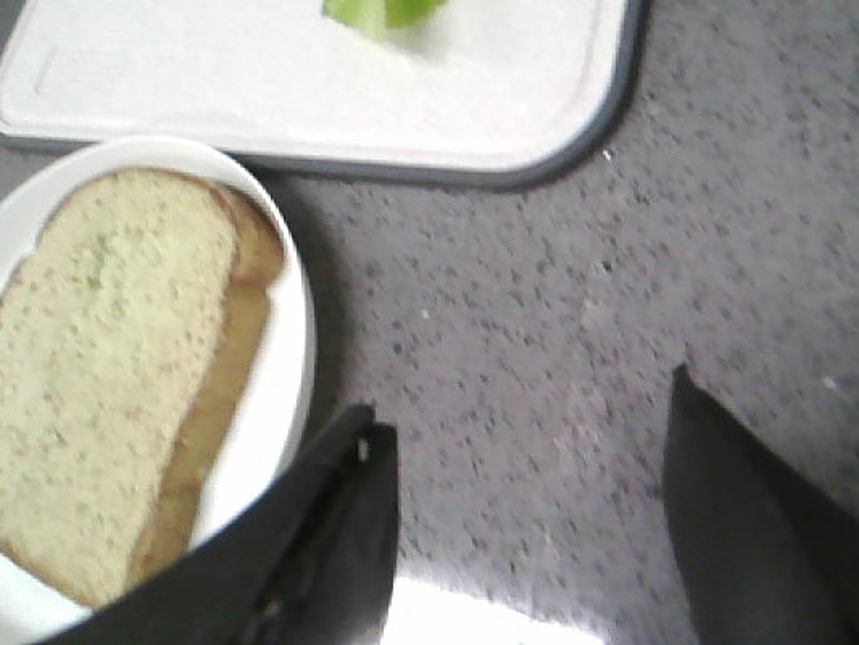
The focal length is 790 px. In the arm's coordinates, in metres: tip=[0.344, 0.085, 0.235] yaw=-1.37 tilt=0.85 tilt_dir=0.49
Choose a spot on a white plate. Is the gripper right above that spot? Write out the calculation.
White plate: pixel (269, 418)
Where the gripper would land: (671, 532)
Offset right in the image ≈ -0.126 m
Offset up in the image ≈ 0.041 m
Image right, in the arm's axes = (cos(yaw), sin(yaw)) = (cos(-1.37), sin(-1.37)) = (0.199, -0.980)
Image up, in the arm's axes = (-sin(yaw), cos(yaw)) = (0.980, 0.199)
Move = offset right × image right + offset up × image up = -0.126 × (0.199, -0.980) + 0.041 × (0.980, 0.199) = (0.015, 0.132) m
New position = tip + move = (0.344, 0.085) + (0.015, 0.132) = (0.359, 0.217) m
Distance to move = √(0.015² + 0.132²) = 0.133 m
Lined up (within 0.02 m)? 0.133 ≥ 0.02, so no
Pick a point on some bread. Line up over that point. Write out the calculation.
Bread: pixel (134, 313)
Where the gripper would land: (671, 532)
Offset right in the image ≈ -0.172 m
Offset up in the image ≈ 0.077 m
Image right, in the arm's axes = (cos(yaw), sin(yaw)) = (cos(-1.37), sin(-1.37)) = (0.199, -0.980)
Image up, in the arm's axes = (-sin(yaw), cos(yaw)) = (0.980, 0.199)
Move = offset right × image right + offset up × image up = -0.172 × (0.199, -0.980) + 0.077 × (0.980, 0.199) = (0.041, 0.184) m
New position = tip + move = (0.344, 0.085) + (0.041, 0.184) = (0.385, 0.269) m
Distance to move = √(0.041² + 0.184²) = 0.189 m
Already lined up (within 0.02 m)? 0.189 ≥ 0.02, so no
